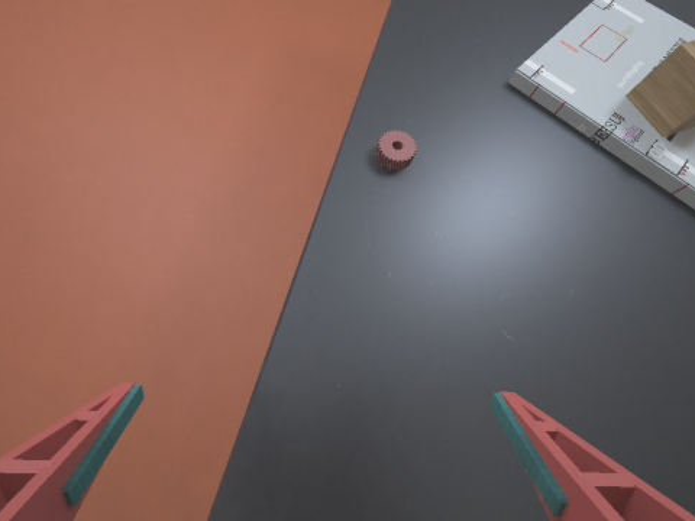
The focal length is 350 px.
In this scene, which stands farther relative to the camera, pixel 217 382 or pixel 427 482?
pixel 217 382

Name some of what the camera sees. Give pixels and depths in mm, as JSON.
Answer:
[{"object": "book", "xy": [685, 162], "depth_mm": 239}, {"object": "gear", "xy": [394, 145], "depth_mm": 223}]

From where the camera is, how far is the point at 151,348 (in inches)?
29.97

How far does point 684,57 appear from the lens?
8.74 inches

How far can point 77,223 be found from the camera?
84.2cm

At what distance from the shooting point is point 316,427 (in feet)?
0.534

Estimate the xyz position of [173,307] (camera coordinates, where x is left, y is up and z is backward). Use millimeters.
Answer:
(412, -111, -800)

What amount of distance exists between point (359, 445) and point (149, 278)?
81.4 cm

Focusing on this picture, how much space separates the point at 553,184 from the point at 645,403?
128mm

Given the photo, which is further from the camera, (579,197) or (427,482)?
(579,197)

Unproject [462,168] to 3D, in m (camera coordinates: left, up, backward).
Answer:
(-0.071, 0.058, -0.229)

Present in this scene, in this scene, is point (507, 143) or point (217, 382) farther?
point (217, 382)

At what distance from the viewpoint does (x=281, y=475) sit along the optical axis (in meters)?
0.154

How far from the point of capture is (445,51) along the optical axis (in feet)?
0.878

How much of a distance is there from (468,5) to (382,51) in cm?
9.3

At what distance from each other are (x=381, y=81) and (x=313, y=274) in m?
0.150

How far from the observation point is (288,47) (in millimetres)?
1156

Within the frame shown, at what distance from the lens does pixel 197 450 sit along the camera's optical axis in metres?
0.703
